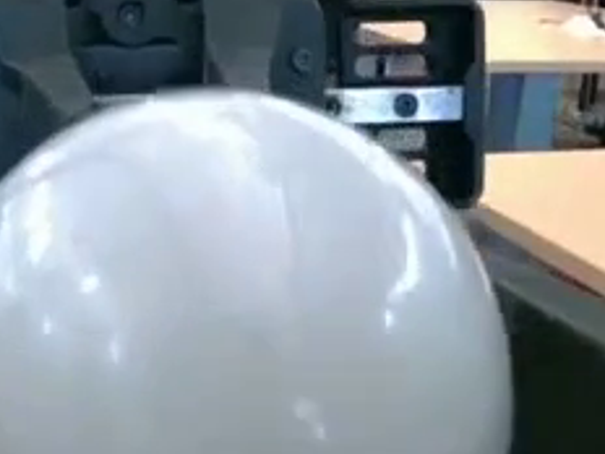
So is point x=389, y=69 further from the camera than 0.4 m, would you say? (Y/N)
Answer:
N.
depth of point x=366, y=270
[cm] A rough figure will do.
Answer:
Approx. 8 cm.
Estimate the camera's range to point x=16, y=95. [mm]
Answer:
Approx. 168 mm.
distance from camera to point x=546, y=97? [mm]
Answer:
Approx. 2323 mm.
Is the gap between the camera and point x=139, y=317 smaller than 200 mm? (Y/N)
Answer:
Y.
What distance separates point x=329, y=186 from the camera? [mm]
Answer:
Approx. 87 mm.
